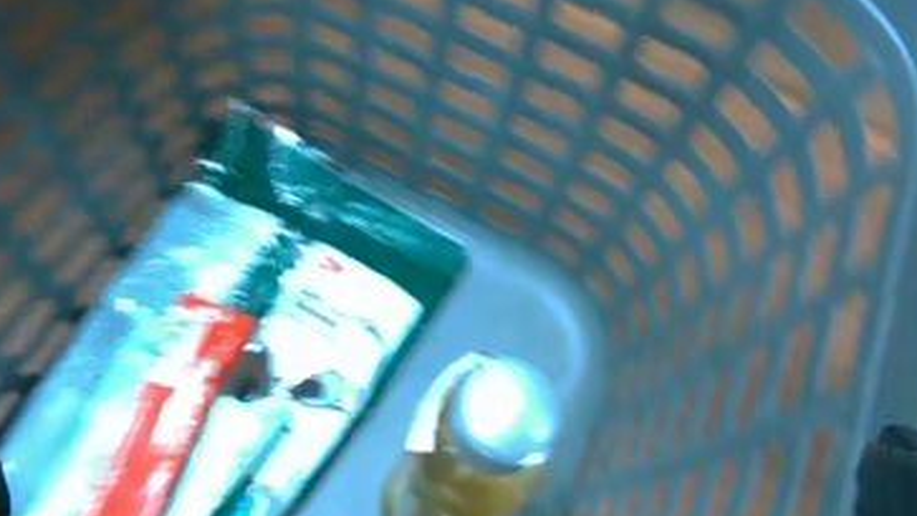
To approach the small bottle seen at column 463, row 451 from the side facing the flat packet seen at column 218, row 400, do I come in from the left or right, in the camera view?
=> Left.
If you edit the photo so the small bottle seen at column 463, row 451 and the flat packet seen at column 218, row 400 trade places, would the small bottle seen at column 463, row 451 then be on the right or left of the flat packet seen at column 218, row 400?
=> Left.
